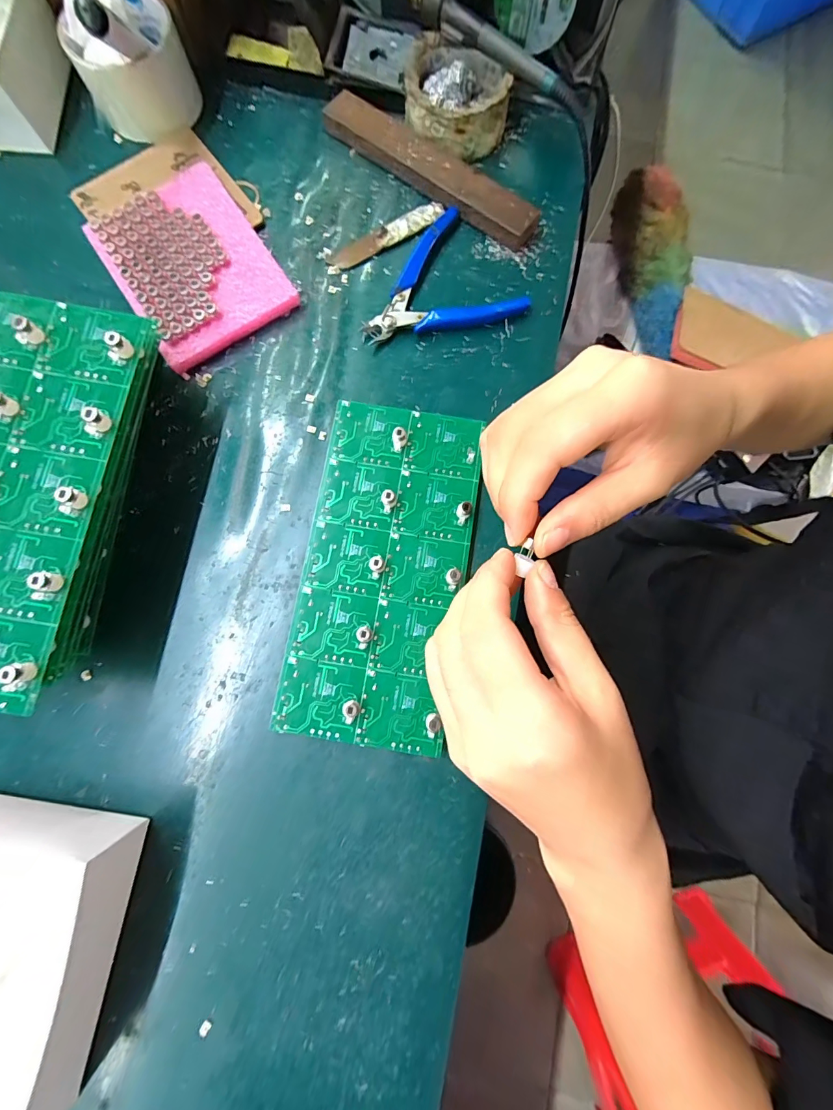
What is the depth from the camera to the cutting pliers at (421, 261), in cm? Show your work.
Opposite edges: (363, 331), (530, 300)
Actual size parallel to the image plane ≈ 13.2 cm
Size in pixels = √((530 - 363)² + (331 - 300)²) = 170 px
Focal length ≈ 410 px
Distance = focal length × actual size / size in pixels = 410 × 13.2 / 170 = 31.8 cm
